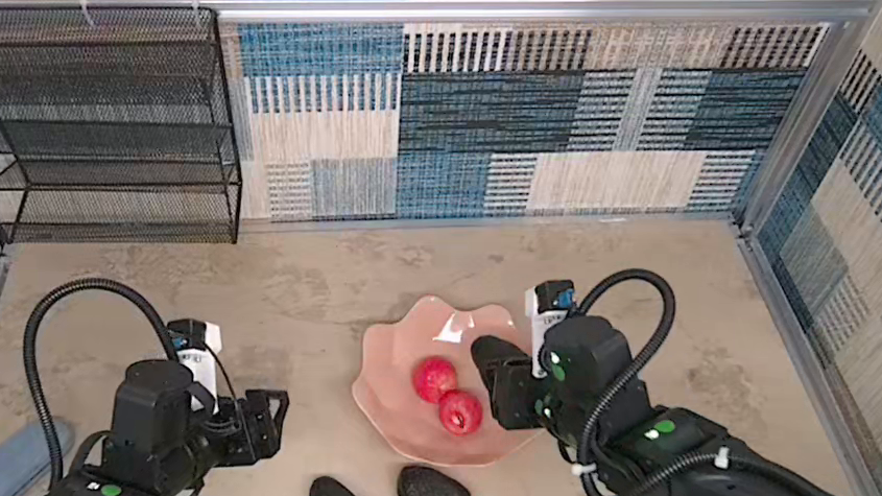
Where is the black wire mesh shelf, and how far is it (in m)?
(60, 120), 1.117 m
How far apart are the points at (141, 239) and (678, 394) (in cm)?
81.1
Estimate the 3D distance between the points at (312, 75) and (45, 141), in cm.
39.9
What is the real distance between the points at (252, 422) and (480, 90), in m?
0.597
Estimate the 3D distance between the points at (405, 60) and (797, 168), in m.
0.606
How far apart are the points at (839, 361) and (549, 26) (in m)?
0.597
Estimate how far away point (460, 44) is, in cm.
104.1
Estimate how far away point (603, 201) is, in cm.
125.4
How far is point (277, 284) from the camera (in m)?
1.168
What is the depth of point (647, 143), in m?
1.171
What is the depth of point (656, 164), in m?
1.203
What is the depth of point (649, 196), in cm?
125.2
